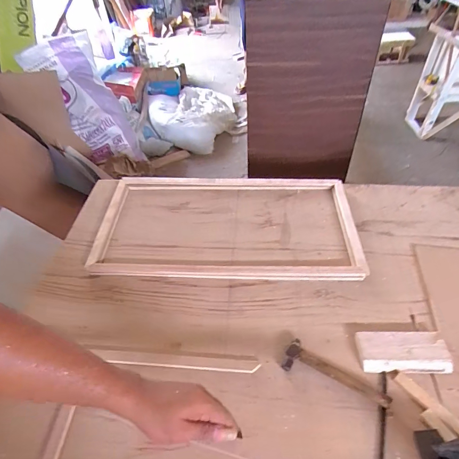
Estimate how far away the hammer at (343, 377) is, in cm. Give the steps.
Edges: (286, 347), (388, 408)
True size parallel to the image plane ≈ 20.8 cm
Size in the image = √((388 − 286)² + (408 − 347)²) = 119 px
Focal length ≈ 340 px
Distance from the camera = focal length × true size ÷ size in the image = 340 × 20.8 ÷ 119 = 59.4 cm
